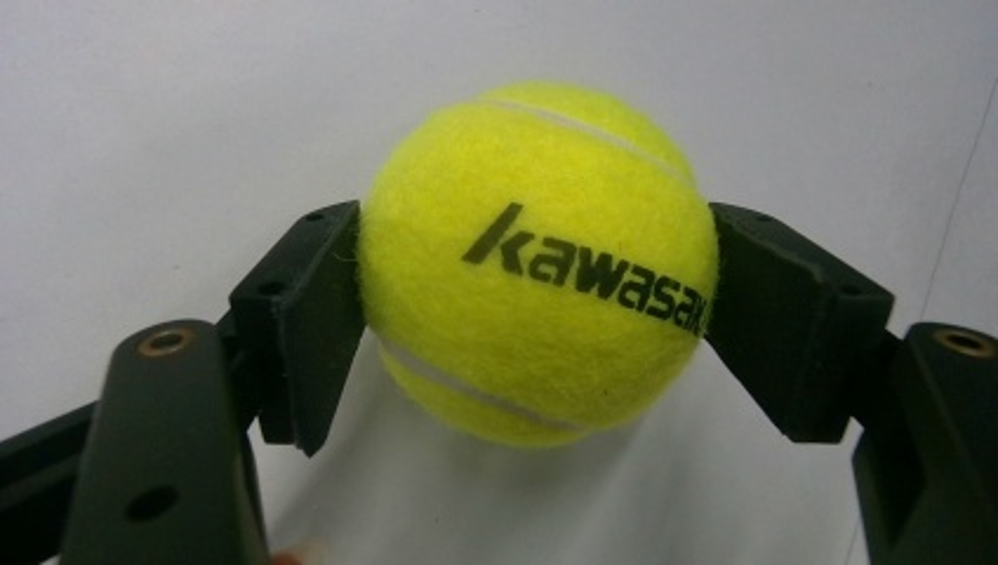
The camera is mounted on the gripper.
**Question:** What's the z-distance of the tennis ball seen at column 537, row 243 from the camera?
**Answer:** 62 millimetres

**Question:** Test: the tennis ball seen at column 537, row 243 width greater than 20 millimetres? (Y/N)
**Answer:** Y

